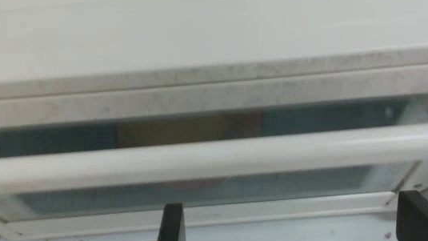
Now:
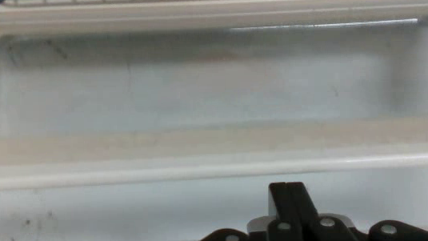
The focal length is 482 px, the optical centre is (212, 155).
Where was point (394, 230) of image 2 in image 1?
on the gripper
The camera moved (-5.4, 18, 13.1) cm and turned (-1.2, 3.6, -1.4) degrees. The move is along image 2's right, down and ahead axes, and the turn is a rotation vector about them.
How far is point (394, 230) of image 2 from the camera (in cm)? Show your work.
Match in image 1: it moves with the camera, so can't triangulate
Depth ≈ 14.5 cm
